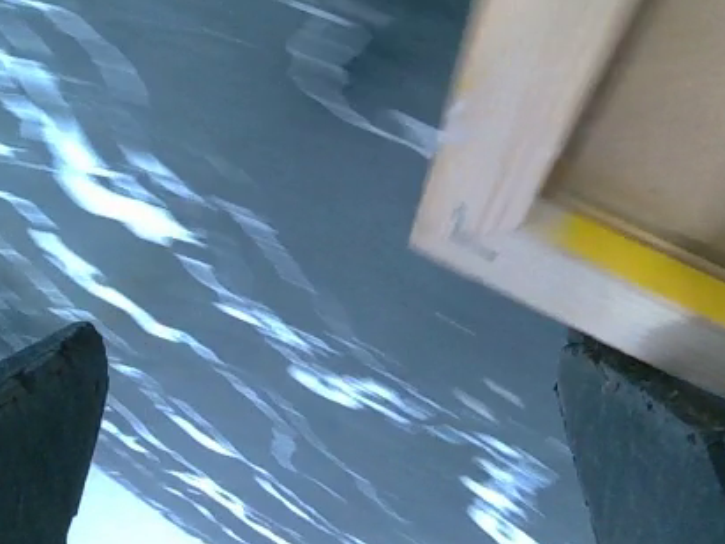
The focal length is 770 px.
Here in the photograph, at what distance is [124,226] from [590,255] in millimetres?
131

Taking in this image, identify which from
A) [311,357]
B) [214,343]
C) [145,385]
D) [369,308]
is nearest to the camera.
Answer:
[369,308]

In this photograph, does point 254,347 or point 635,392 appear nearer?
point 635,392

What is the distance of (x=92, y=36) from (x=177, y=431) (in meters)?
0.193

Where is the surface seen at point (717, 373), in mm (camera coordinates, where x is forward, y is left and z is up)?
(118, -54, -15)

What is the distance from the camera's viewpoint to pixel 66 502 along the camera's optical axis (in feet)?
0.418

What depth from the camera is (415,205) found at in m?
0.142

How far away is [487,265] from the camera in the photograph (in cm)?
13.3

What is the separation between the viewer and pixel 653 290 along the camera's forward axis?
11.6 cm

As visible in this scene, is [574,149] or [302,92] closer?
[574,149]

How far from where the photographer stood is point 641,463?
0.109 metres

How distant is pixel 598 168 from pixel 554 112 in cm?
1.5

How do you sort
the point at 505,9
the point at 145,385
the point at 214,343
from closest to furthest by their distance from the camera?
the point at 505,9
the point at 214,343
the point at 145,385

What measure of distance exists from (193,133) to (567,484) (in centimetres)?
12.2

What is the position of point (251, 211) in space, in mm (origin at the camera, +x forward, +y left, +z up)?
(169, 25, 14)

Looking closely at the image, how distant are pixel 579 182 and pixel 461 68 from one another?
2.5cm

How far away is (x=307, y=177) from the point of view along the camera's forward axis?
151 millimetres

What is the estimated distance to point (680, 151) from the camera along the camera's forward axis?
106 millimetres

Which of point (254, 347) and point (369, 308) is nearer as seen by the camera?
point (369, 308)

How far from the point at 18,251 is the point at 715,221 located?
21.8 cm

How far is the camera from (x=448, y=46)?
0.113 m

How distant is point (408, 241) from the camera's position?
0.150 metres

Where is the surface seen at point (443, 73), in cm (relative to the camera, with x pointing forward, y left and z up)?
(11.7, -1.2, 3.1)
